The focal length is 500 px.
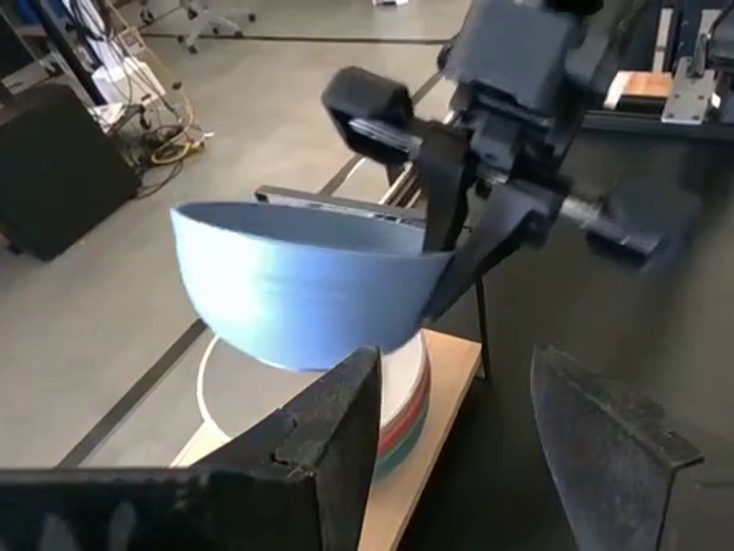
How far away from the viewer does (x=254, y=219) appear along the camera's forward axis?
11.88 inches

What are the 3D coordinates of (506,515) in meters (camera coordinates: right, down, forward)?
(0.109, 0.185, 0.372)

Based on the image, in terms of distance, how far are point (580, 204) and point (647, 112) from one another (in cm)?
58.1

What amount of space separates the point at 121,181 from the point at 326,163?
105.5 cm

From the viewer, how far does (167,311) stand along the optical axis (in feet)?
6.598

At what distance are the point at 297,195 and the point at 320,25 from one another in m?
4.157

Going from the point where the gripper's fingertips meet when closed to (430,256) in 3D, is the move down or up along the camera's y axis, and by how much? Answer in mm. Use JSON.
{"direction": "up", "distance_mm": 29}

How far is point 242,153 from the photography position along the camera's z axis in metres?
2.813

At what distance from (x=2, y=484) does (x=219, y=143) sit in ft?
10.326

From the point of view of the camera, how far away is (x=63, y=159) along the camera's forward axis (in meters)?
2.388

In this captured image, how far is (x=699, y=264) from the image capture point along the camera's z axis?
0.483 m

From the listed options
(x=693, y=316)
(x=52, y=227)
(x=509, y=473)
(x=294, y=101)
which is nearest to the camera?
(x=509, y=473)

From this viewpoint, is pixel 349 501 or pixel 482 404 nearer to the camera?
pixel 349 501

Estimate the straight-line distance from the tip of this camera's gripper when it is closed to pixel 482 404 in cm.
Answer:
35.8

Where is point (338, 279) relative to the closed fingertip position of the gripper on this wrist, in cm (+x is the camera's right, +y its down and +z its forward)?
(-3.2, -1.9, 10.2)

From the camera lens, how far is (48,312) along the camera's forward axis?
2200 millimetres

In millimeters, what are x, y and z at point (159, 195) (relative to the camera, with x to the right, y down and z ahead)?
(-1074, -420, 2692)

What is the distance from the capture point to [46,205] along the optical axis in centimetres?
239.5

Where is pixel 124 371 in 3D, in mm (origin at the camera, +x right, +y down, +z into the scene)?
(-857, 341, 1838)

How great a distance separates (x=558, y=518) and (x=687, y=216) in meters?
0.263

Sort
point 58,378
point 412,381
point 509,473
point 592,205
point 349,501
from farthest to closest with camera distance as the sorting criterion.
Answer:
point 58,378
point 509,473
point 412,381
point 592,205
point 349,501

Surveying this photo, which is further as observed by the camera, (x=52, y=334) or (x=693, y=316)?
(x=52, y=334)

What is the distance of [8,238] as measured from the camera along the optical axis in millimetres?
2412

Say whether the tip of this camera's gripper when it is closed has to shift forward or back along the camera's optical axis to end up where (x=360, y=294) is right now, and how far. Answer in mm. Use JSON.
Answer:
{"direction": "forward", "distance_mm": 108}

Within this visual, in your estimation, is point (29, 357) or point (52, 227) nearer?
point (29, 357)

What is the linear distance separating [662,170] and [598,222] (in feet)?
1.514

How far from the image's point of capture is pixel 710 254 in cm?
48.7
